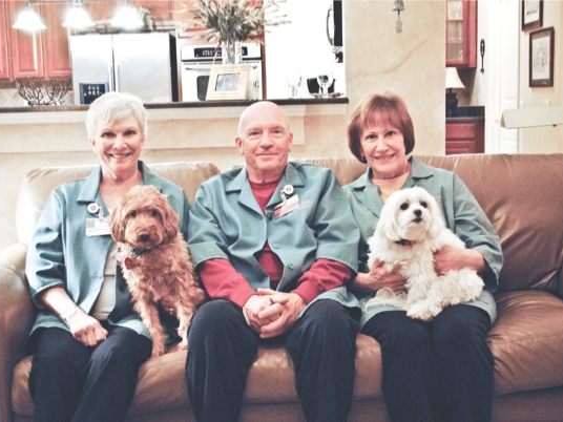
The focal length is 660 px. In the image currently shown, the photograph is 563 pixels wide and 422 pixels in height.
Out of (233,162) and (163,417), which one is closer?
(163,417)

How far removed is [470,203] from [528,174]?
41cm

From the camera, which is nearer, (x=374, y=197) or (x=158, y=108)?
(x=374, y=197)

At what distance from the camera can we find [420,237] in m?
1.99

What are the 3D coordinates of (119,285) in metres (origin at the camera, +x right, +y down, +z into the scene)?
(-0.50, 0.23, 2.05)

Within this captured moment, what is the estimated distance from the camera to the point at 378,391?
185 cm

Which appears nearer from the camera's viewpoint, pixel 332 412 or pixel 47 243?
pixel 332 412

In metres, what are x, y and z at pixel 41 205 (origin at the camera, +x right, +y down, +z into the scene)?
(-0.90, -0.02, 2.46)

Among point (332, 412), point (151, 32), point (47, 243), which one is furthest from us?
point (151, 32)

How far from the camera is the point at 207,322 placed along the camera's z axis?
1825 millimetres

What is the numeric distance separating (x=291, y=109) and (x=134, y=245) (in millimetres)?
1965

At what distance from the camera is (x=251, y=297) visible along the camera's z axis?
6.41 ft

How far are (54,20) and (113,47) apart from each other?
0.76 m

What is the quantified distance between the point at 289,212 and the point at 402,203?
0.41 m

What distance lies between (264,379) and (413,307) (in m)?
0.50

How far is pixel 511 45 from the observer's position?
6.48m

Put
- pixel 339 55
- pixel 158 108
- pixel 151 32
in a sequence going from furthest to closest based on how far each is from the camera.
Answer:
pixel 151 32, pixel 339 55, pixel 158 108

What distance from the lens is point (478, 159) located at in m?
2.56

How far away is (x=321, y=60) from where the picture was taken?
6.76 m

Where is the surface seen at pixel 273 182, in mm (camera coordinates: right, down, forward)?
(-27, -99, 2271)

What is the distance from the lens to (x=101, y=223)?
2.11m

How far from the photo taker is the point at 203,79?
6.65 metres

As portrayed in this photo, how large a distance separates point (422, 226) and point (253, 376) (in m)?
0.65
